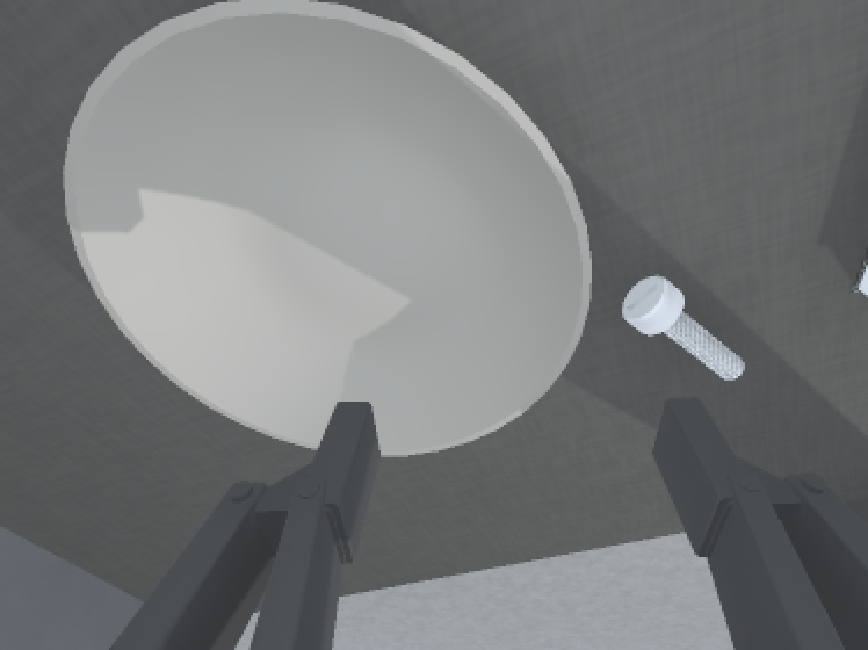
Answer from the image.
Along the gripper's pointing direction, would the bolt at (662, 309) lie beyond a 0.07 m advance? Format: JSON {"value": false}
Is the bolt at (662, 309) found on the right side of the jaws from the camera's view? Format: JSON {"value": true}
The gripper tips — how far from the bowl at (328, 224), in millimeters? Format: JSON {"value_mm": 106}
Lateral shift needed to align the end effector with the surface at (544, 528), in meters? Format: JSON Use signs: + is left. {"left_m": -0.030}
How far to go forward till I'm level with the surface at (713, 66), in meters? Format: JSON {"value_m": 0.066}
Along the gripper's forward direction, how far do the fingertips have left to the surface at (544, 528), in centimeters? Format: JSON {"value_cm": 8.6}
